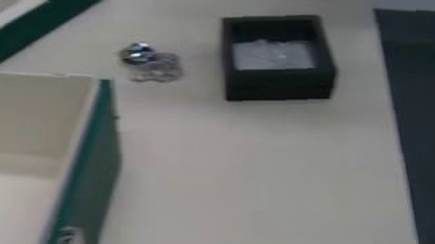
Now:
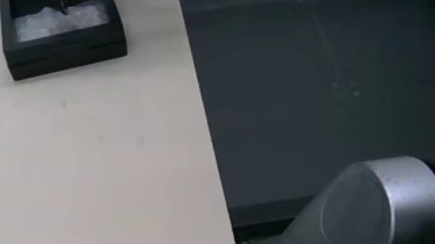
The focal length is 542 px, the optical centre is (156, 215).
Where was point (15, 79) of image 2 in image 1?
[228, 99]
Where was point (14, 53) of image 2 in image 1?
[234, 77]
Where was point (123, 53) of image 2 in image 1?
[326, 96]
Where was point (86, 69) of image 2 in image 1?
[291, 104]
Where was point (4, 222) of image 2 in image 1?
[218, 228]
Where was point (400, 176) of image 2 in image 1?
out of view
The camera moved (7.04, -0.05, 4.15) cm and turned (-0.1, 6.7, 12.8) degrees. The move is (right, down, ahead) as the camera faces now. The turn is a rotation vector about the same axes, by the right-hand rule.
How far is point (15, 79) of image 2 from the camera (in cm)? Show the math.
In image 1: (228, 99)
Lens distortion: small
Without the rotation = (228, 99) rotated by (0.1, -6.7, -12.8) degrees = (137, 93)
Shift in x = 137 - 15 = 122 px
Pixels from centre = 137 - 156 = -19 px
Depth = (focal length * move right - pixels from centre * move ahead) / shift = (542 * 7.04 - (-19) * 4.15) / 122 = (3815.68 - (-78.85)) / 122 = 3894.53 / 122 = 31.9 cm
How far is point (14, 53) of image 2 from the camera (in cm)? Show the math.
In image 1: (234, 77)
Lens distortion: small
Without the rotation = (234, 77) rotated by (0.1, -6.7, -12.8) degrees = (138, 70)
Shift in x = 138 - 14 = 124 px
Pixels from centre = 138 - 156 = -18 px
Depth = (focal length * move right - pixels from centre * move ahead) / shift = (542 * 7.04 - (-18) * 4.15) / 124 = (3815.68 - (-74.7)) / 124 = 3890.38 / 124 = 31.4 cm
